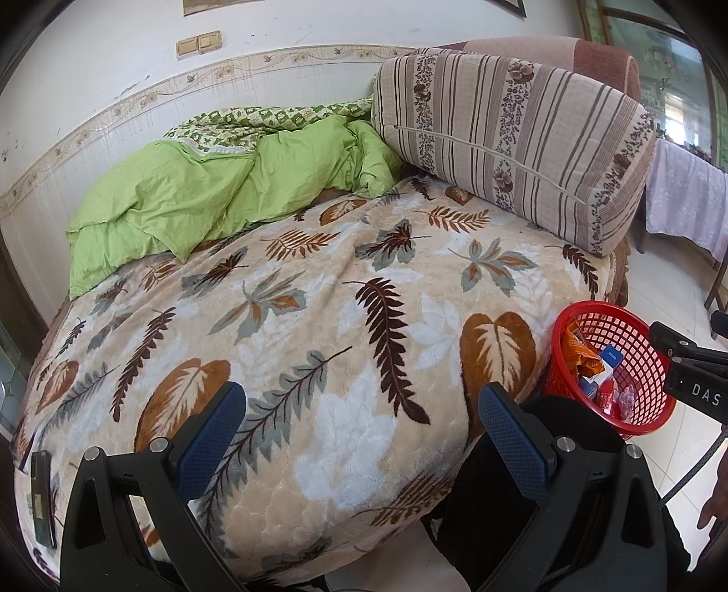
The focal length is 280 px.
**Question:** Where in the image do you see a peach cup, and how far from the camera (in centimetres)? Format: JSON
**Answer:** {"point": null, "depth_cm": null}

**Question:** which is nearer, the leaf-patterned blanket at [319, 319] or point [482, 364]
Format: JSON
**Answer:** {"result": "point [482, 364]"}

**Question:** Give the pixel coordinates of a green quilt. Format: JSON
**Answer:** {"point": [205, 201]}

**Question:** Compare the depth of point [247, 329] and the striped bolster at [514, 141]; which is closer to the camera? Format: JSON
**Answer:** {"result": "point [247, 329]"}

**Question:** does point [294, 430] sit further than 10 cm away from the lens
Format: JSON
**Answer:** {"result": true}

